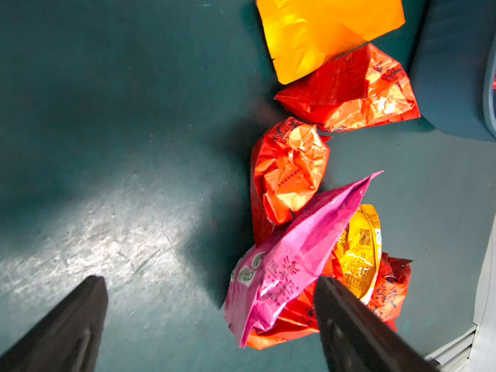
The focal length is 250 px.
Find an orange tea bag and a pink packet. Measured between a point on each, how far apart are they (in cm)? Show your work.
Orange tea bag: pixel (333, 8), depth ≈ 16.4 cm
Pink packet: pixel (281, 265), depth ≈ 14.7 cm
Offset across the image ≈ 15.5 cm
Depth offset = 16.4 - 14.7 = 1.7 cm
Straight-line distance = √(offset across the image² + depth offset²) = √(15.5² + 1.7²) = 15.6 cm
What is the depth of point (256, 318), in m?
0.143
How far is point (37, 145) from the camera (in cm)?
11.6
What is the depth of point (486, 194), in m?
0.428
